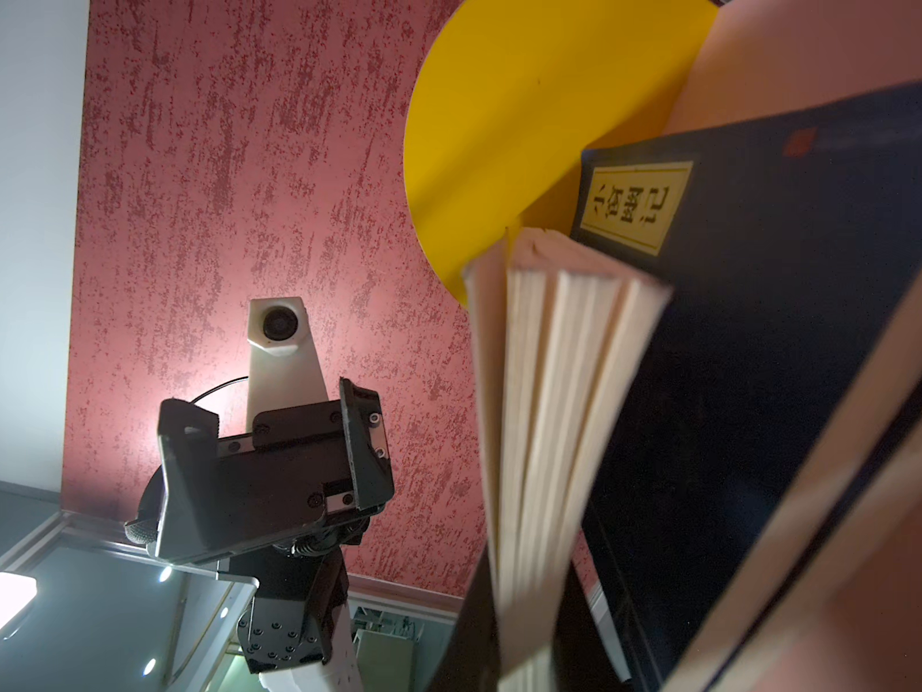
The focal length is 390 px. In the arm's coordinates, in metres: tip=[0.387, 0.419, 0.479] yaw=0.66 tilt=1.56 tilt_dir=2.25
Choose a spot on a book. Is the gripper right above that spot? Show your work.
Book: pixel (856, 234)
Spot straight below the gripper: (633, 597)
Error right in the picture ≈ 0.090 m
Error up in the picture ≈ 0.009 m
Picture right, in the arm's axes = (cos(yaw), sin(yaw)) = (cos(0.66), sin(0.66)) = (0.790, 0.613)
Picture up, in the arm's axes = (-sin(yaw), cos(yaw)) = (-0.613, 0.790)
Move = error right × picture right + error up × picture up = 0.090 × (0.790, 0.613) + 0.009 × (-0.613, 0.790) = (0.066, 0.062) m
New position = tip + move = (0.387, 0.419) + (0.066, 0.062) = (0.453, 0.481) m
Distance to move = √(0.066² + 0.062²) = 0.091 m
Lined up (within 0.02 m)? 0.091 ≥ 0.02, so no
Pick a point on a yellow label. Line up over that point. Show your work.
Yellow label: pixel (633, 200)
Spot straight below the gripper: (633, 597)
Error right in the picture ≈ 0.075 m
Error up in the picture ≈ 0.105 m
Picture right, in the arm's axes = (cos(yaw), sin(yaw)) = (cos(0.66), sin(0.66)) = (0.790, 0.613)
Picture up, in the arm's axes = (-sin(yaw), cos(yaw)) = (-0.613, 0.790)
Move = error right × picture right + error up × picture up = 0.075 × (0.790, 0.613) + 0.105 × (-0.613, 0.790) = (-0.005, 0.129) m
New position = tip + move = (0.387, 0.419) + (-0.005, 0.129) = (0.382, 0.548) m
Distance to move = √((-0.005)² + 0.129²) = 0.129 m
Lined up before moving (within 0.02 m)? 0.129 ≥ 0.02, so no
